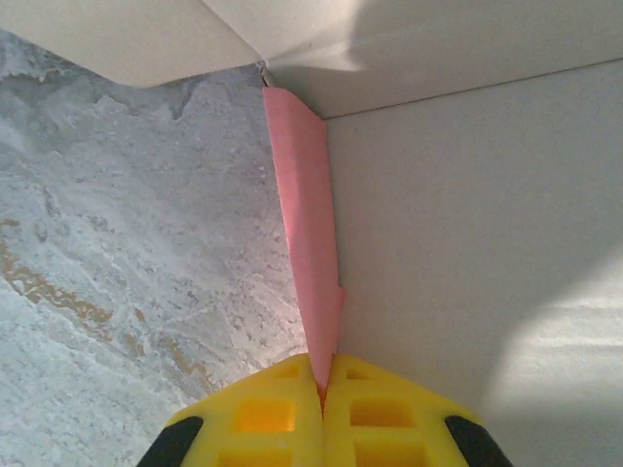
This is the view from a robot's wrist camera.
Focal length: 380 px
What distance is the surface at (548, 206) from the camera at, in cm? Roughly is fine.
9 centimeters
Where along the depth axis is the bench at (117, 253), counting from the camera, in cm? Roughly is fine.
12 centimeters
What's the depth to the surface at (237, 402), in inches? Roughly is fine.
3 inches
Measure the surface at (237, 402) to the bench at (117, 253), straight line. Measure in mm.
76 millimeters
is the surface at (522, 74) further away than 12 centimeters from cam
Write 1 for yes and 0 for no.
0
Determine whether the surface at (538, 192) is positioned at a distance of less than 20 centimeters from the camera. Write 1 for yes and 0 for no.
1
